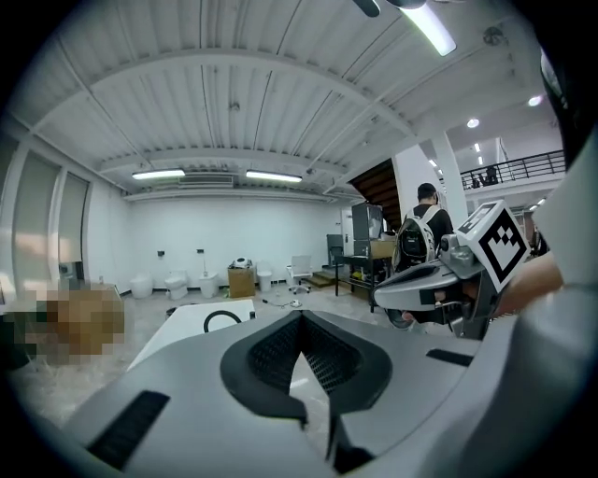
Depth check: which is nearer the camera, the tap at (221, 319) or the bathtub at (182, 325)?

Should be the bathtub.

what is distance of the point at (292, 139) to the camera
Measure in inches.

It's roughly 85.4 in from the lens.

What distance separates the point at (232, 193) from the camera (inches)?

That's 127.3 in.

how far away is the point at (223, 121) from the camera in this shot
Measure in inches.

Roughly 61.3 in.

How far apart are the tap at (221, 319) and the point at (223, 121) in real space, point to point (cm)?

approx 254.0 cm

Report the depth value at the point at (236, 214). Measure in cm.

Looks like 363.8 cm.

